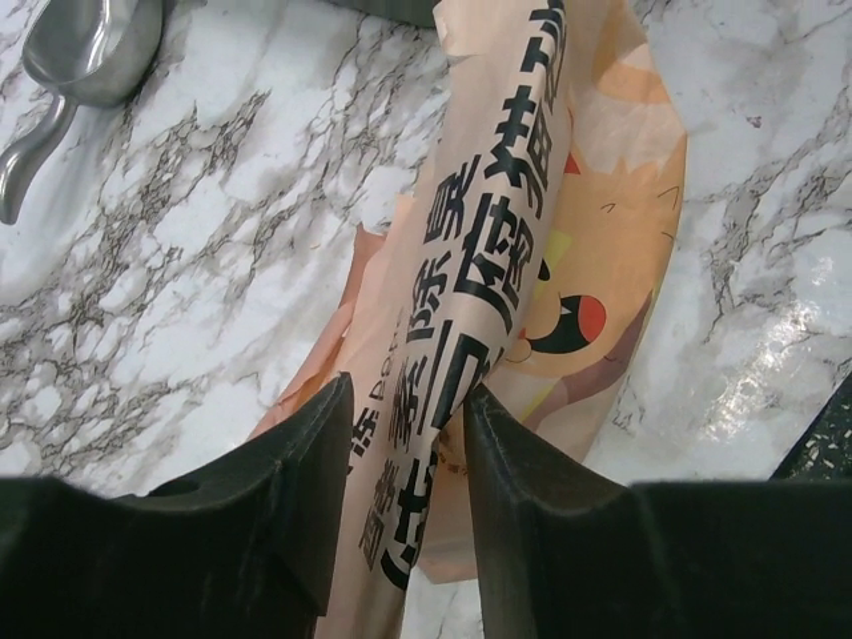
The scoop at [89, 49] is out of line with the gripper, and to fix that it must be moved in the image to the right.
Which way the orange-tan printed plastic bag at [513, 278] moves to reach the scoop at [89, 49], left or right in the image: left.
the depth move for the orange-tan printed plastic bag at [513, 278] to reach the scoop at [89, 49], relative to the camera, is farther
